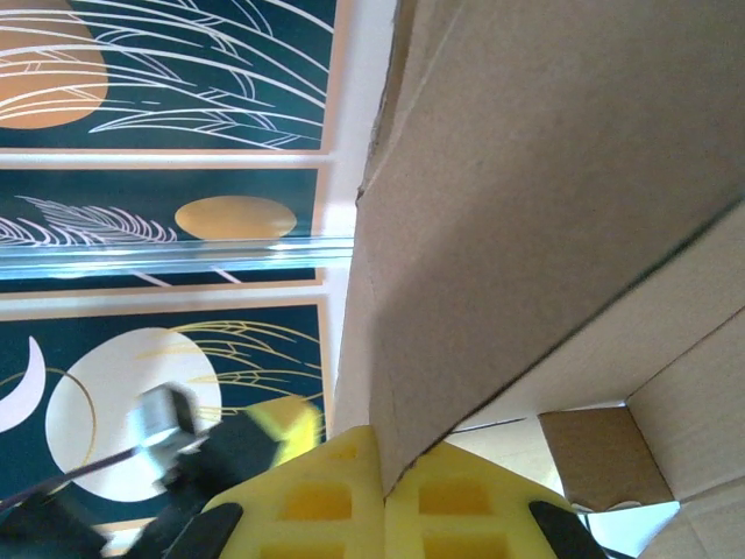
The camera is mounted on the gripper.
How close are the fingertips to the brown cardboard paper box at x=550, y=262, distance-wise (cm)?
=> 5.5 centimeters
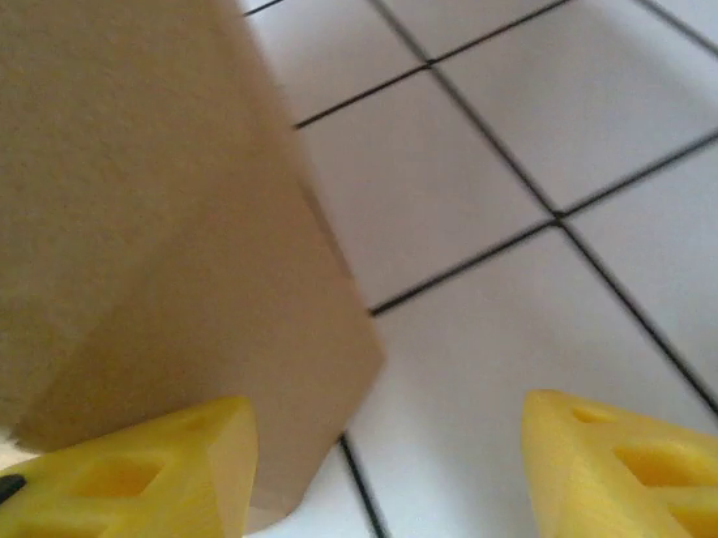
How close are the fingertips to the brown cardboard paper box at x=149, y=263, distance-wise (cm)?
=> 4.9 centimeters
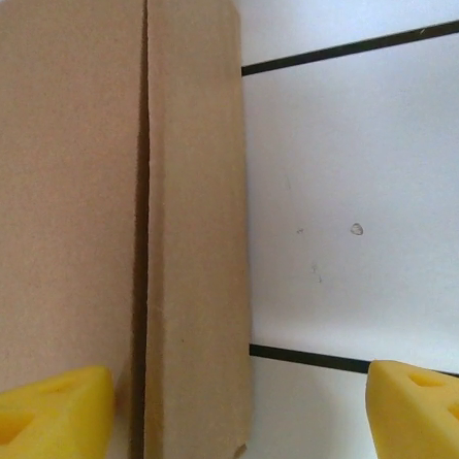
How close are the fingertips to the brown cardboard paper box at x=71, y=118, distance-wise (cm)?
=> 8.6 centimeters
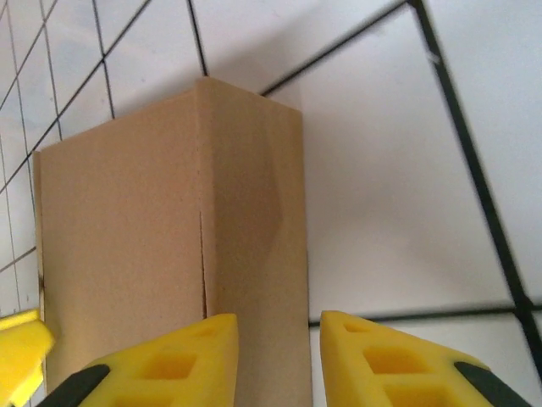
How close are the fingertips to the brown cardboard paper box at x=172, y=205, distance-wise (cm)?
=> 5.6 centimeters
